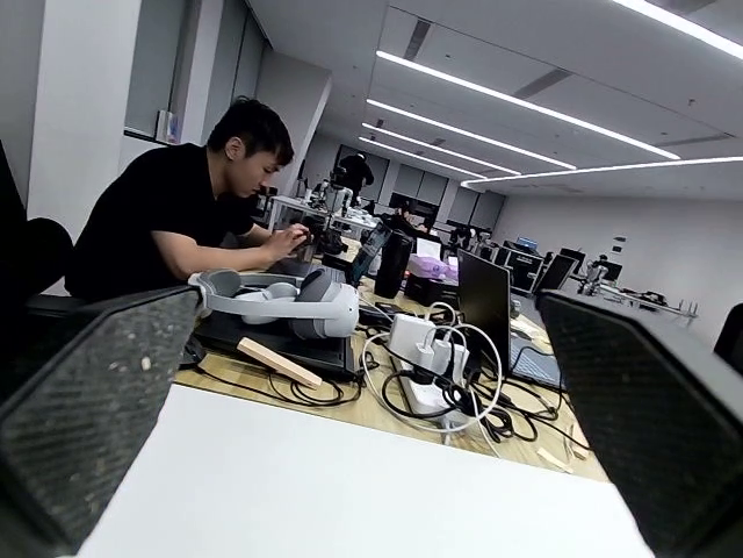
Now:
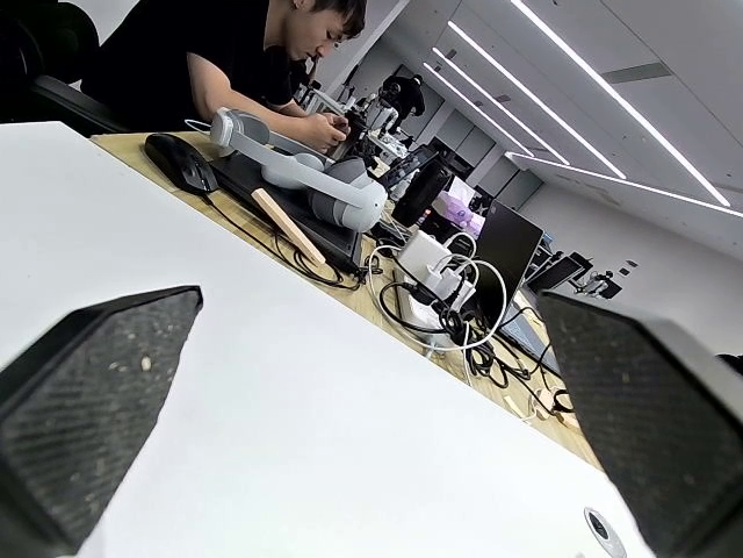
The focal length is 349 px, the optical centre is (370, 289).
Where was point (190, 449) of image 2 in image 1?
out of view
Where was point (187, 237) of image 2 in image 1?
[189, 423]
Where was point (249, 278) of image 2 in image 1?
[253, 439]
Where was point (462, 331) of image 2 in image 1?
[470, 402]
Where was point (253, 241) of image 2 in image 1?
[249, 392]
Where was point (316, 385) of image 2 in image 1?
[342, 534]
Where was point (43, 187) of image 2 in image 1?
hidden
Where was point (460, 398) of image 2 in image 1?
[490, 476]
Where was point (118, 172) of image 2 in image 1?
hidden
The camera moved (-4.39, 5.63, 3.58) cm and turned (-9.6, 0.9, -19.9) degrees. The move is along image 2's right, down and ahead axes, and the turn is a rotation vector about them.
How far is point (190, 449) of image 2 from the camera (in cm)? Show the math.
In image 1: out of view, so can't triangulate
Depth ≈ 19.9 cm
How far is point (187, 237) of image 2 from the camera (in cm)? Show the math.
In image 1: (189, 423)
Lens distortion: small
Corrected for the turn = (189, 423) rotated by (9.6, -0.9, 19.9) degrees = (164, 294)
Parallax in y = 294 - 237 = 57 px
Pixels from centre = 294 - 289 = 5 px
Depth = (focal length · move down - pixels from centre · move ahead) / parallax = (349 · 5.63 - 5 · 3.58) / 57 = (1964.87 - 17.9) / 57 = 1946.97 / 57 = 34.2 cm
